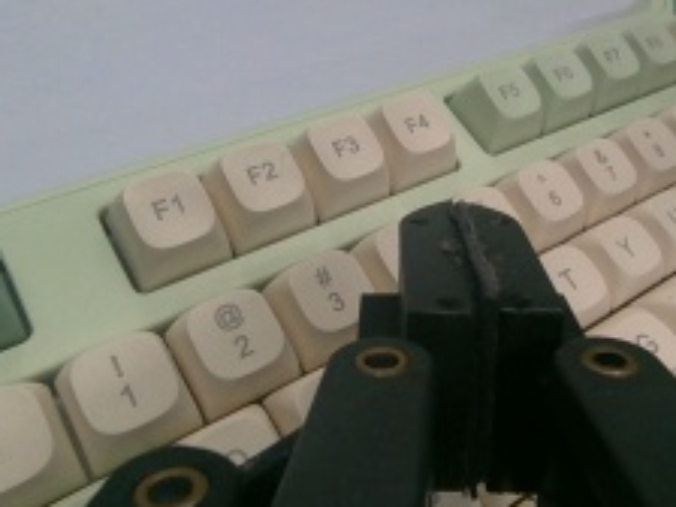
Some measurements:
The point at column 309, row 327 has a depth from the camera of 4.5 in.
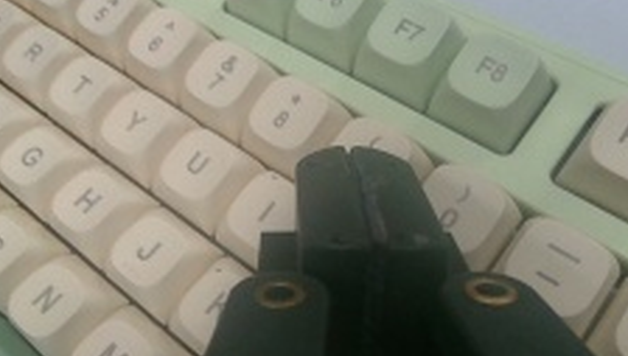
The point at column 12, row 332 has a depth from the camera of 4.5 in.
